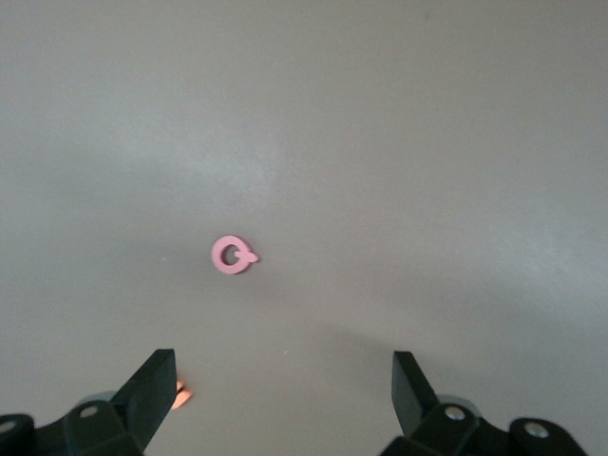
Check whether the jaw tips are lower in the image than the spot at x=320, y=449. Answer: no
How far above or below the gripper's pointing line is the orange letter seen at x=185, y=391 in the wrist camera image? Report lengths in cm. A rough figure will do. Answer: down by 9 centimetres
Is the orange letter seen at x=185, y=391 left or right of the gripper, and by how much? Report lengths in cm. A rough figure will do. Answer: left by 10 centimetres
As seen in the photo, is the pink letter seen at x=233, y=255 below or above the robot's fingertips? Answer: above
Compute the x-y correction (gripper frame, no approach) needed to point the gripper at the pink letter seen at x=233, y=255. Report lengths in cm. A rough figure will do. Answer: left by 6 centimetres and up by 3 centimetres
